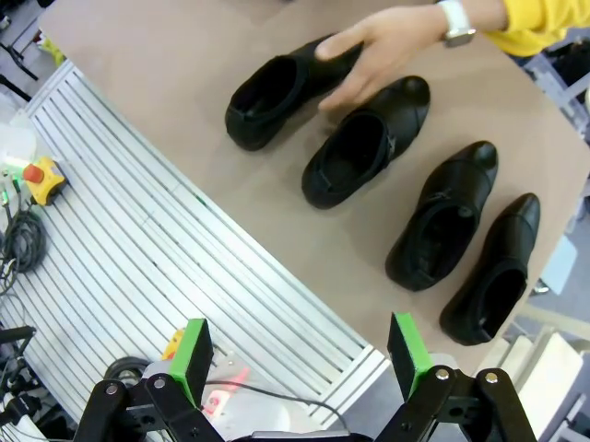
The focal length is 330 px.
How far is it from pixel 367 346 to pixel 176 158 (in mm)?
469

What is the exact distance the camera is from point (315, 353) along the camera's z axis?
589 mm

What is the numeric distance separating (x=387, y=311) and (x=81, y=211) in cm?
63.1

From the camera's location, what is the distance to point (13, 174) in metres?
0.57

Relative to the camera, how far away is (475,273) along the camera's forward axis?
1.475 ft

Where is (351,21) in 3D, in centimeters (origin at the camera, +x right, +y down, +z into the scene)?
(10.1, -36.8, 51.8)

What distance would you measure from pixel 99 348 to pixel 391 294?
0.58 metres

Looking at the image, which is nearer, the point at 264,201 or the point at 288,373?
the point at 264,201

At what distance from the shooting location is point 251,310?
0.60m

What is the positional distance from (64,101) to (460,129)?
873 millimetres

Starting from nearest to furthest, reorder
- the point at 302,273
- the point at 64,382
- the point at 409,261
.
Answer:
the point at 409,261 → the point at 302,273 → the point at 64,382

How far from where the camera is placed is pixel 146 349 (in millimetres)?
588

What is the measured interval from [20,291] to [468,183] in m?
0.94

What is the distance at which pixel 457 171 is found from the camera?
0.44 metres

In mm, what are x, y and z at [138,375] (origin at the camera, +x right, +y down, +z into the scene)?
(-302, 286, 557)

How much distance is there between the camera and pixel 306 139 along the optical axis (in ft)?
1.62

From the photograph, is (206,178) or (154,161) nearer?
(206,178)

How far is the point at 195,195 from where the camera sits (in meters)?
0.62

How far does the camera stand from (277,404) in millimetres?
551

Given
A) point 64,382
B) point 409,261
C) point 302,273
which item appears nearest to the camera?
point 409,261

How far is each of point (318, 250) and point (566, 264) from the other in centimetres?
106.4

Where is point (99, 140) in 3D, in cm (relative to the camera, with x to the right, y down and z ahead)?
(-43.2, -19.1, 63.8)

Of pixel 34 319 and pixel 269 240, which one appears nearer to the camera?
pixel 269 240
